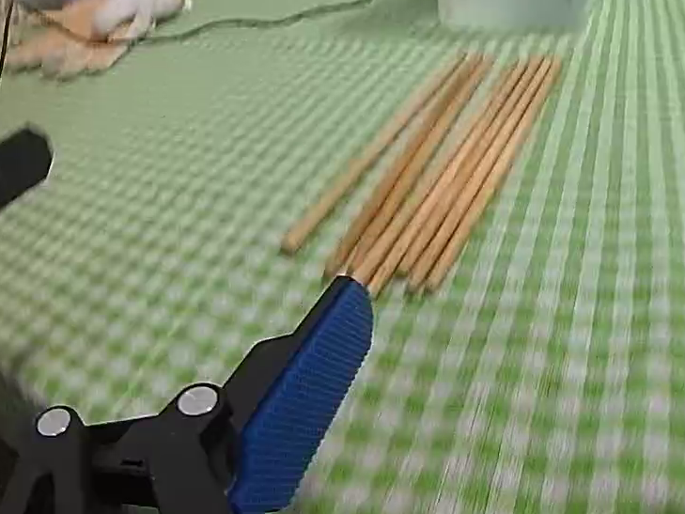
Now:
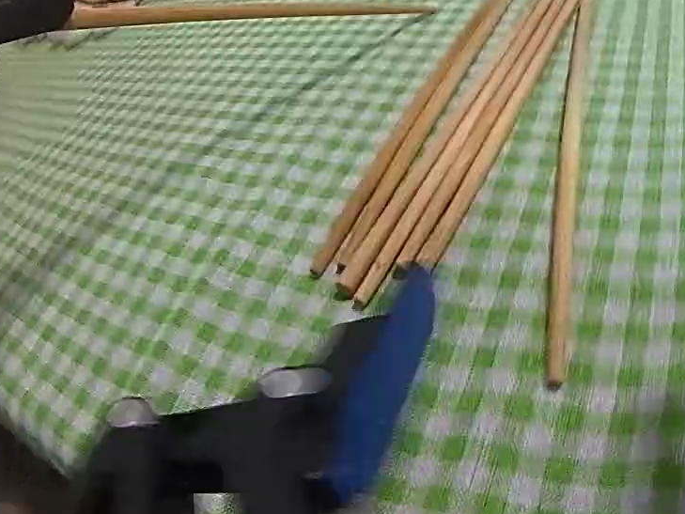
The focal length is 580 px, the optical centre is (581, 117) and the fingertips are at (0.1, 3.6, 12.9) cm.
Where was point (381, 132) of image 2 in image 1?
[371, 177]
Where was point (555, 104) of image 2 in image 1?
[526, 161]
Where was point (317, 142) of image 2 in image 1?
[308, 189]
